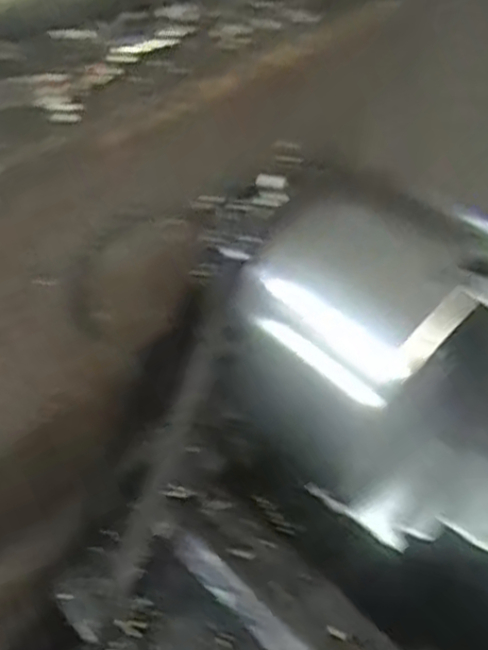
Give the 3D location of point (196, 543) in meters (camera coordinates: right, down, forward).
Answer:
(-0.037, 0.170, 0.598)

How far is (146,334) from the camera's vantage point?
0.55m

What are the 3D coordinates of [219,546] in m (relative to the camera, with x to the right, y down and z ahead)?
(-0.019, 0.174, 0.602)

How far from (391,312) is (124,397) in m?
0.20

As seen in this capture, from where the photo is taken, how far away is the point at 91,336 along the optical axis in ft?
1.72

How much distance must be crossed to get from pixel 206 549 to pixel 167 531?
3.7cm

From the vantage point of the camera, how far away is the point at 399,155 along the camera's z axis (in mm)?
689

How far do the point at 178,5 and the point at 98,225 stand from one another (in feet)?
0.51

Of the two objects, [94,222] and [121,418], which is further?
[121,418]

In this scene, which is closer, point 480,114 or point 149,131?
point 149,131

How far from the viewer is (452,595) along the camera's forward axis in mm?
674

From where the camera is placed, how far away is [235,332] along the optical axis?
0.52 m

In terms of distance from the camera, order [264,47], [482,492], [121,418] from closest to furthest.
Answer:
1. [482,492]
2. [264,47]
3. [121,418]

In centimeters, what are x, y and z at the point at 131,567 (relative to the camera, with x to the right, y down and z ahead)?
(-9.7, 20.9, 65.6)

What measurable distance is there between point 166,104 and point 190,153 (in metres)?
0.05

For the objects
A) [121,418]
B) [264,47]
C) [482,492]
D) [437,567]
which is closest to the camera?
[482,492]

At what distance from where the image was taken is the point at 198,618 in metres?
0.62

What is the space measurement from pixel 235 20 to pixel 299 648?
42.3 centimetres

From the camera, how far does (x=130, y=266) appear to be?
0.51 m

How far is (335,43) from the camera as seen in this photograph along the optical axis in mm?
532

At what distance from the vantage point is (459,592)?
672 millimetres

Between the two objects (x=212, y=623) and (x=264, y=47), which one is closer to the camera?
(x=264, y=47)

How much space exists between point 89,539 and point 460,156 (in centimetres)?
48.2
